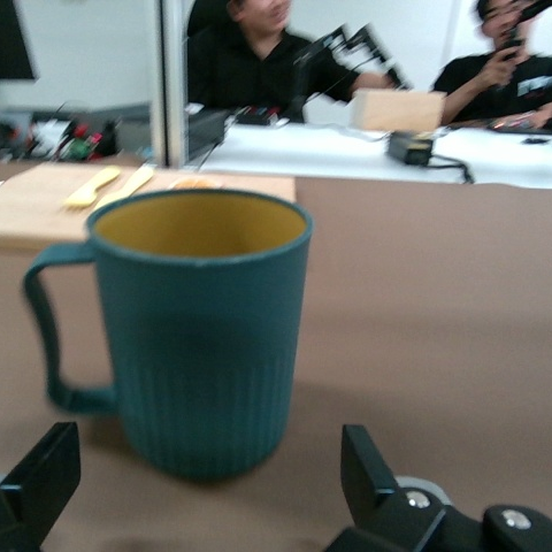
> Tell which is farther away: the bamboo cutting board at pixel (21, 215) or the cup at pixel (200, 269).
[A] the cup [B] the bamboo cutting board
[B]
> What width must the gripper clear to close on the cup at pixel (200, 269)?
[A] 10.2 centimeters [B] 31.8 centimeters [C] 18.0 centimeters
[A]
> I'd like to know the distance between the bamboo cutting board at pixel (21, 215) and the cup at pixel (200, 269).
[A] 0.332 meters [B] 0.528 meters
[A]
